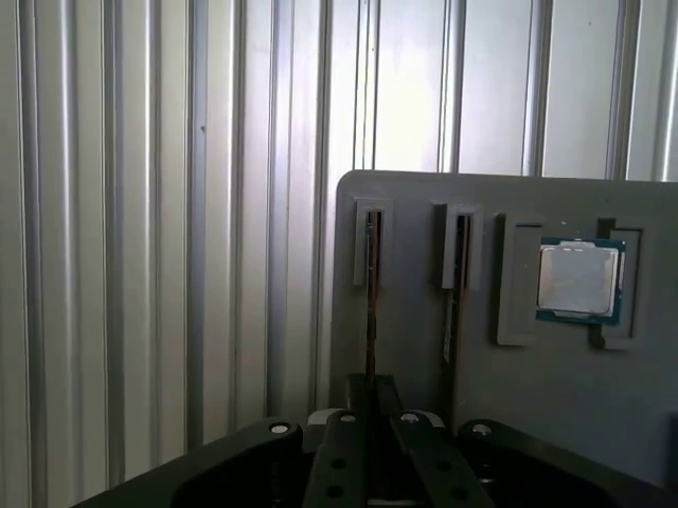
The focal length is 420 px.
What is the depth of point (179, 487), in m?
0.081
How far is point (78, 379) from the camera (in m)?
0.206
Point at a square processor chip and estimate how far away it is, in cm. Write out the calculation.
Location: (580, 270)
Edges: (578, 322), (583, 241)
Size in the image = sqrt((583 - 578)^2 + (322 - 241)^2) = 81 px
True size: about 3.6 cm
Depth = focal length * true size / size in the image = 420 * 3.6 / 81 = 18.7 cm
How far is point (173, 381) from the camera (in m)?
0.205
